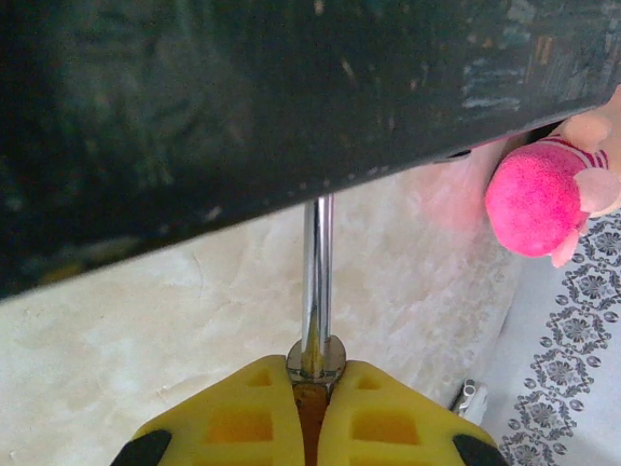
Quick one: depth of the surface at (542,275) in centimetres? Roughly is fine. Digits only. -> 58
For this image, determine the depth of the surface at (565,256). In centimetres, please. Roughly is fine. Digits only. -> 30
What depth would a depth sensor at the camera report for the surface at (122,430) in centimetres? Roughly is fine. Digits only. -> 14
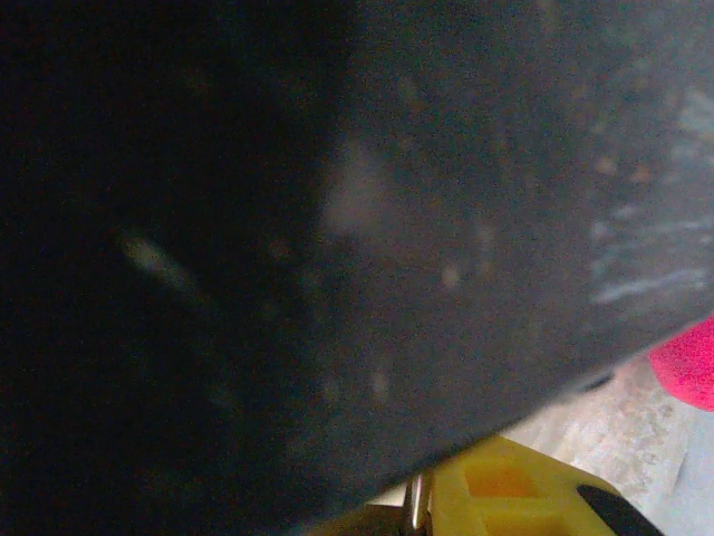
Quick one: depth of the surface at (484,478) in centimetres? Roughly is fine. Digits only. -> 7
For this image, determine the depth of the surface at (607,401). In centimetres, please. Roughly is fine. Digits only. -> 27
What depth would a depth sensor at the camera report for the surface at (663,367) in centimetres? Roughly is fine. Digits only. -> 27
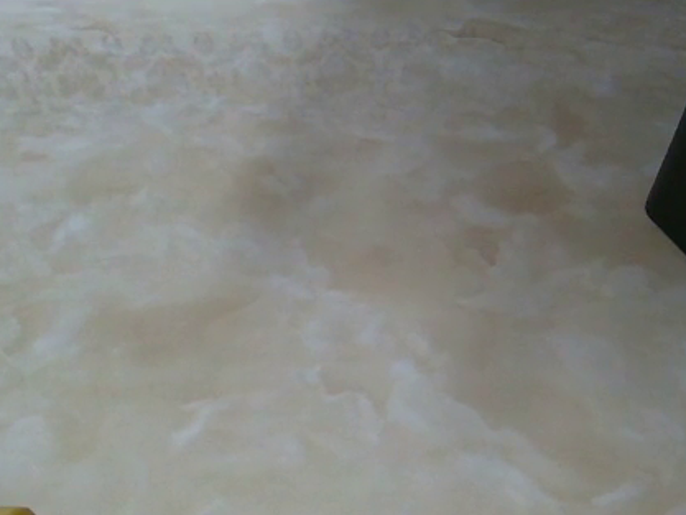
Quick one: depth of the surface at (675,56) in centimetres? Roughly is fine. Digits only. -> 35
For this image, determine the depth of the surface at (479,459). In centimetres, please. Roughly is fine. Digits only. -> 18
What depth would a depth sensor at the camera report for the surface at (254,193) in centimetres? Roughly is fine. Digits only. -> 26
